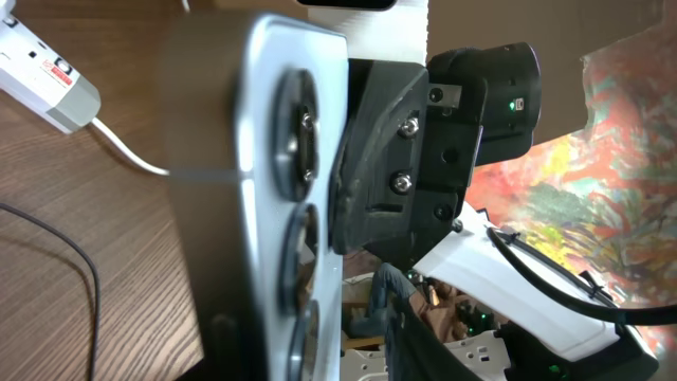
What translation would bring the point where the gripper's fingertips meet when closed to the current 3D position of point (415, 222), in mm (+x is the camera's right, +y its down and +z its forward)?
(34, -20, 55)

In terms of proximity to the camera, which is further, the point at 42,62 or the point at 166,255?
the point at 166,255

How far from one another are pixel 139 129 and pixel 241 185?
48.3cm

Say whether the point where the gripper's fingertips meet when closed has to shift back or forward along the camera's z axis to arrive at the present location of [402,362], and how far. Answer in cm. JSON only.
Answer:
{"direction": "back", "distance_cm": 2.2}

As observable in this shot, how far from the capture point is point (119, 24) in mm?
463

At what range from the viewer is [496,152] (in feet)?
0.707

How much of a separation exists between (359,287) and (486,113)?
7.179ft

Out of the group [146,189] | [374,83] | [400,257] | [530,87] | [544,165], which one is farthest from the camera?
[544,165]

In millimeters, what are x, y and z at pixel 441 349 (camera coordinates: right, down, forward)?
(19, 29, 62)

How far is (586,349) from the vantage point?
0.286m

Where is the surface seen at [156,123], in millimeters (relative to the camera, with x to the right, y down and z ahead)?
(-255, -95, 475)

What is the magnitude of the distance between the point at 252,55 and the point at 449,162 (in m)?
0.122

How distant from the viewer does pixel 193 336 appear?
0.432 m

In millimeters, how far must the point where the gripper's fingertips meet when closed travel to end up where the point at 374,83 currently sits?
68

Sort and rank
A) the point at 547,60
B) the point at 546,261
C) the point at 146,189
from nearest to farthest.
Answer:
the point at 546,261 < the point at 146,189 < the point at 547,60

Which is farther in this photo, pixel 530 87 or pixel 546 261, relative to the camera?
pixel 546 261

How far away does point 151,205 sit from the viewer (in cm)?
43.2

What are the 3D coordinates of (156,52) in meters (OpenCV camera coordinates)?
(-0.277, -0.211, 0.514)

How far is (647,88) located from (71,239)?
9.463ft

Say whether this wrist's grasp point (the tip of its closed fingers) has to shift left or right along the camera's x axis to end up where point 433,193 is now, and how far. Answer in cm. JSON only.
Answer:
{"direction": "right", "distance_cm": 4.2}

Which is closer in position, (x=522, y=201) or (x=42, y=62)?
(x=42, y=62)

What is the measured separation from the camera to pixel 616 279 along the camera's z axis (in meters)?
2.756

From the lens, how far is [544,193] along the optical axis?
2.458m

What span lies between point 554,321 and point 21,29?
54.9 cm

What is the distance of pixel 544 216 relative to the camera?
253.9 centimetres

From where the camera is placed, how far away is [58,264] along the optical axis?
1.040 feet

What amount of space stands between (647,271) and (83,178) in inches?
143.56
